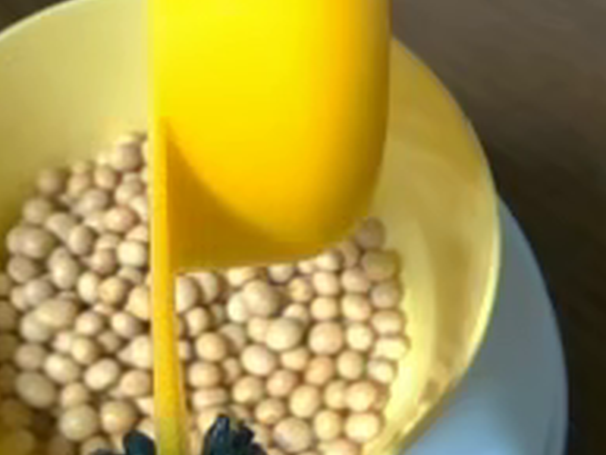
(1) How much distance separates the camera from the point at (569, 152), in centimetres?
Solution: About 29.2 cm.
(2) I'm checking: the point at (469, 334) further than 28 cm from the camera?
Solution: no
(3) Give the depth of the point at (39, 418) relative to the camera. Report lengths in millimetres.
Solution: Maybe 202 mm.
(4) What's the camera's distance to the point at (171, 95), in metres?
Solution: That's 0.115 m.
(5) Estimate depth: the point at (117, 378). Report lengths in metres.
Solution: Somewhere near 0.204 m.
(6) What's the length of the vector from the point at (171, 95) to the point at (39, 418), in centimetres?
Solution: ~10.9 cm
